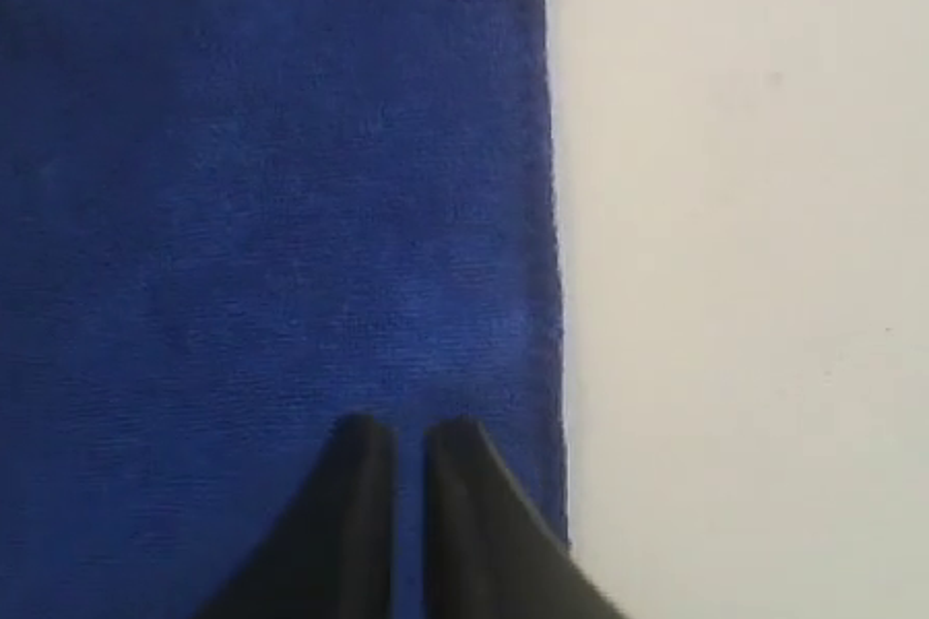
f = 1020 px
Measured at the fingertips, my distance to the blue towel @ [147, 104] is 108mm.
